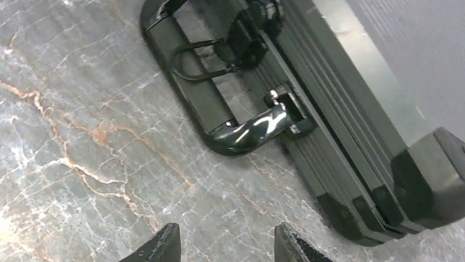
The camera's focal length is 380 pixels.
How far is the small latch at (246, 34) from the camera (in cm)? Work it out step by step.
Actual size ≈ 7.5 cm
Edge pixels: (185, 79), (280, 11)
Apparent size = √((280 - 185)² + (79 - 11)²) = 117 px
Depth = focal length · actual size / apparent size = 380 · 7.5 / 117 = 24.4 cm
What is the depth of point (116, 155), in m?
0.24
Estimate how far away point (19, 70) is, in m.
0.23
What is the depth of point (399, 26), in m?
0.23
